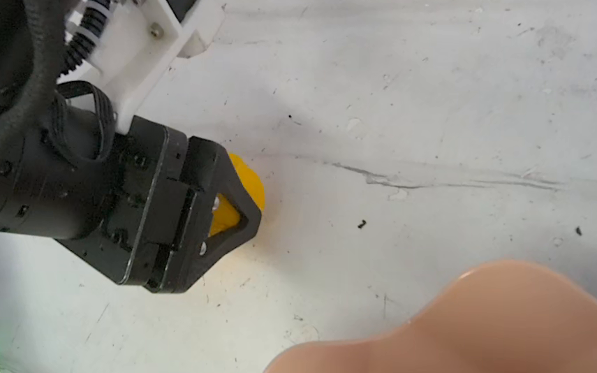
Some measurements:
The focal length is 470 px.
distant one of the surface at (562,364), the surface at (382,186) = the surface at (382,186)
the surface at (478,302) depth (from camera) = 20 cm
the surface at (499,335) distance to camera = 21 cm
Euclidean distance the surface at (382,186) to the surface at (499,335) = 11 cm
